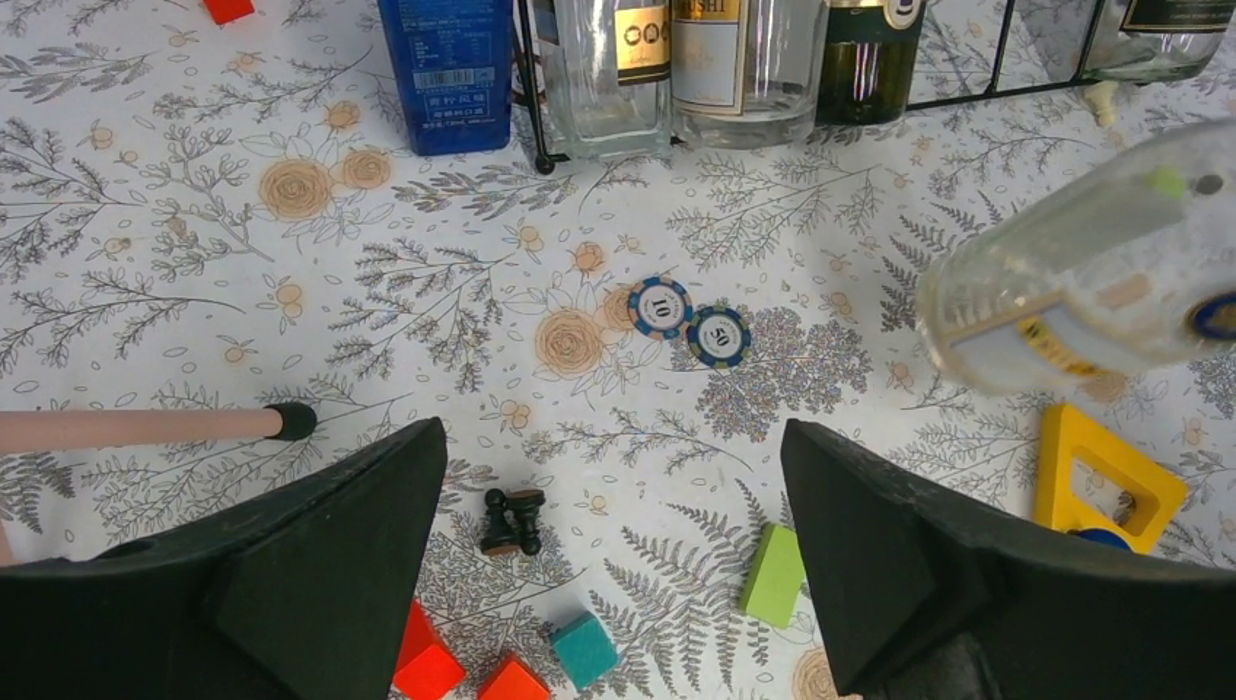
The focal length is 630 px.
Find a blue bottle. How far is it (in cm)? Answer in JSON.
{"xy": [448, 35], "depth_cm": 29.2}
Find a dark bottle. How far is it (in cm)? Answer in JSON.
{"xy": [865, 47], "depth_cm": 36.8}
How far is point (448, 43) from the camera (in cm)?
29.7
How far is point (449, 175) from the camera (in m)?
0.382
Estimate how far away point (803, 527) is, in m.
0.135
